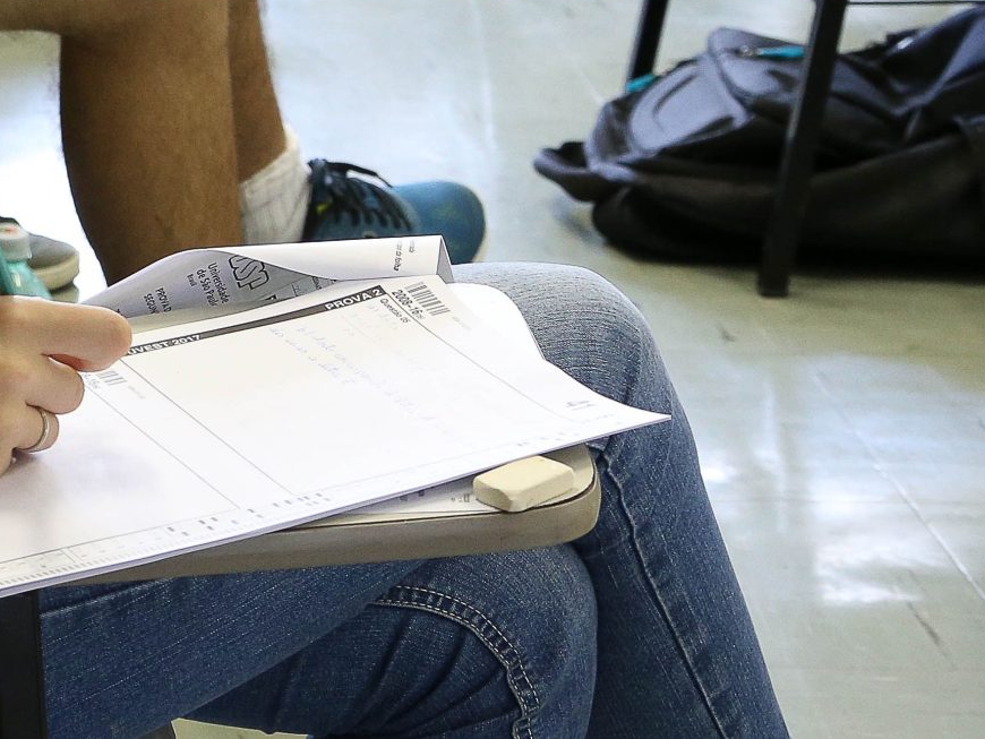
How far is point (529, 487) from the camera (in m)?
3.028
